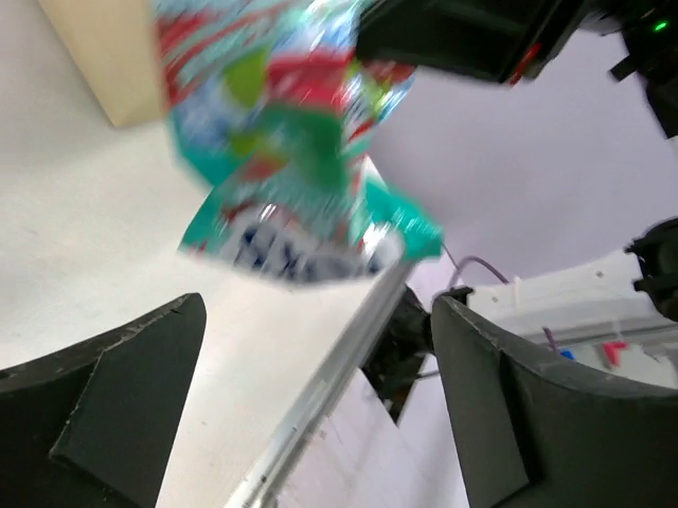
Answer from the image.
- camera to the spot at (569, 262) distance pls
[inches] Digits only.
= 30.6
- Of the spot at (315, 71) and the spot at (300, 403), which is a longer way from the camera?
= spot at (300, 403)
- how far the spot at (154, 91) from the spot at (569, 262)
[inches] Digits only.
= 29.5
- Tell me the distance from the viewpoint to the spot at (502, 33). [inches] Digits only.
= 7.0
